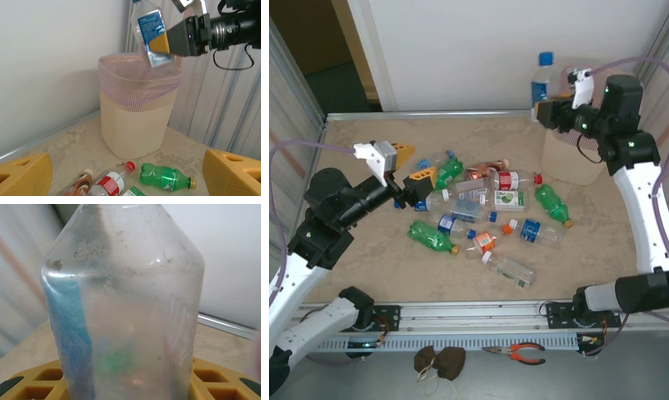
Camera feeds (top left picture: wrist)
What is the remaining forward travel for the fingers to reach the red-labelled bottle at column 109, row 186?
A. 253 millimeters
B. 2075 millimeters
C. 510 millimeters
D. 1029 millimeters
A
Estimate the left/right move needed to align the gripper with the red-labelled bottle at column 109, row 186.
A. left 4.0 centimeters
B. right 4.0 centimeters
A
